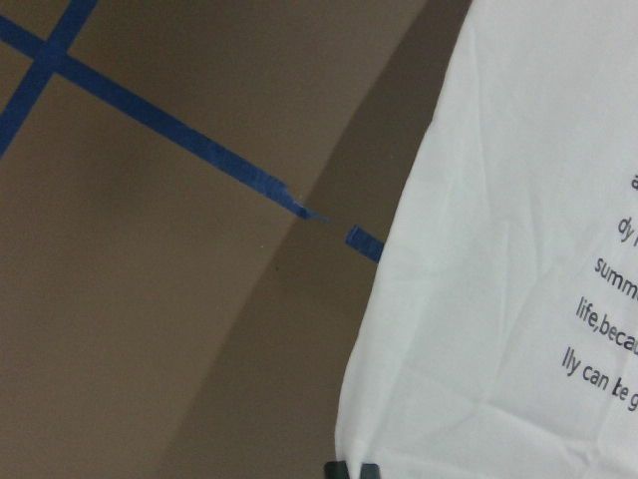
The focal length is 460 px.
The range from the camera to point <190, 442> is 22.6 centimeters.
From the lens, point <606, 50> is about 22.5 centimeters away.
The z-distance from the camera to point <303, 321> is 22.9 centimeters.
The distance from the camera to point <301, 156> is 22.5 centimeters.
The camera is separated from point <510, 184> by 20.8 centimeters.
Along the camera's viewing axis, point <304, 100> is 22.4 centimeters out.
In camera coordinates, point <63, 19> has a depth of 21.2 centimeters.
